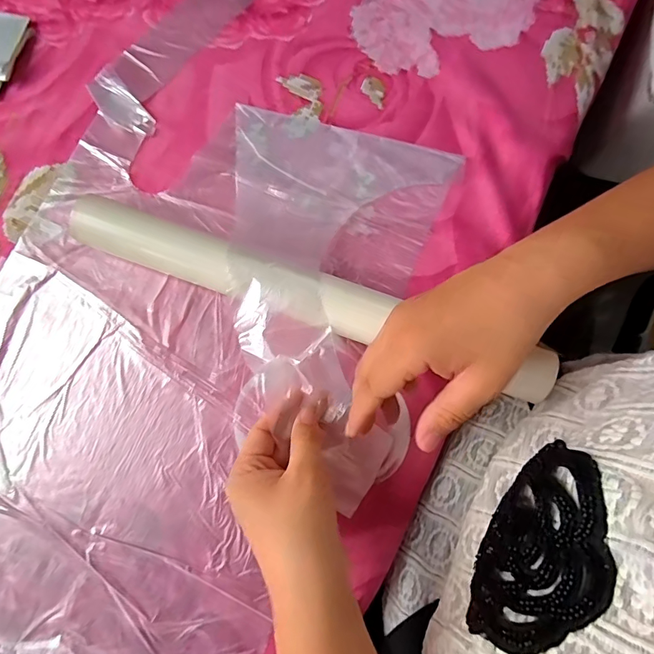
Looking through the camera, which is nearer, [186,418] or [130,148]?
[186,418]

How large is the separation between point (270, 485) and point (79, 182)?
11.51 inches

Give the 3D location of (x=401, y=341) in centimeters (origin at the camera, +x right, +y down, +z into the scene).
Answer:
(3.9, 0.7, 22.6)

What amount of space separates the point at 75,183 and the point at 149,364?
0.548ft

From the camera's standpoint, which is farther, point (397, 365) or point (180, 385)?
point (180, 385)

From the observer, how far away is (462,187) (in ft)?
1.139

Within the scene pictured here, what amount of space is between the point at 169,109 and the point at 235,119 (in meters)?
0.058

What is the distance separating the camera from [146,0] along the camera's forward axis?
38.2 cm

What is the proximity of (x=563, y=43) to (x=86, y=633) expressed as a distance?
595 mm

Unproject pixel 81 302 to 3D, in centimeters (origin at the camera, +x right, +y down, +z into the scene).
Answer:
(-19.2, -1.9, 33.4)

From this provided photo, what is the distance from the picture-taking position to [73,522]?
1.002 ft

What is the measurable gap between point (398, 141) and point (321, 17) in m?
0.141

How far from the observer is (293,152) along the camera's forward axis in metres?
0.357

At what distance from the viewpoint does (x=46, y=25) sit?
1.248 feet

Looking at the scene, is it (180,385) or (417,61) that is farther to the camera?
(417,61)

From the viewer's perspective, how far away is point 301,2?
1.253 feet

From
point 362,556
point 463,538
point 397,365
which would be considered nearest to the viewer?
point 397,365

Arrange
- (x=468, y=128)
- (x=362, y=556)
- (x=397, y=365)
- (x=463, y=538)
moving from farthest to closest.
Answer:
(x=468, y=128) → (x=362, y=556) → (x=463, y=538) → (x=397, y=365)

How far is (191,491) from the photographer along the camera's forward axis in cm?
30.9

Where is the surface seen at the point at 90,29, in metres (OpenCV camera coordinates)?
(-0.208, -0.262, 0.377)

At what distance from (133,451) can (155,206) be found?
0.634 ft

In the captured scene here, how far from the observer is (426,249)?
13.39 inches

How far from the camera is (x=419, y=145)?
35.2 cm
